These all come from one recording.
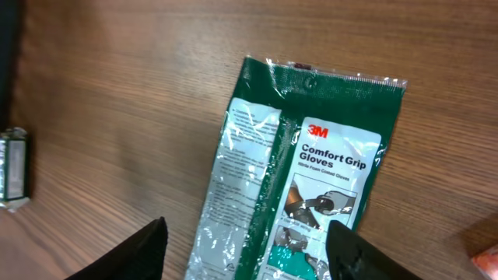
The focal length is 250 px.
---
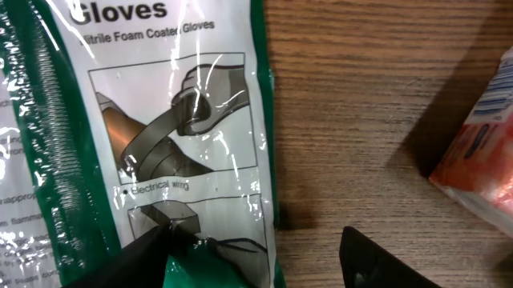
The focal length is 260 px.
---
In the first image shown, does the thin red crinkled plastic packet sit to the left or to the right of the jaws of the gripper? right
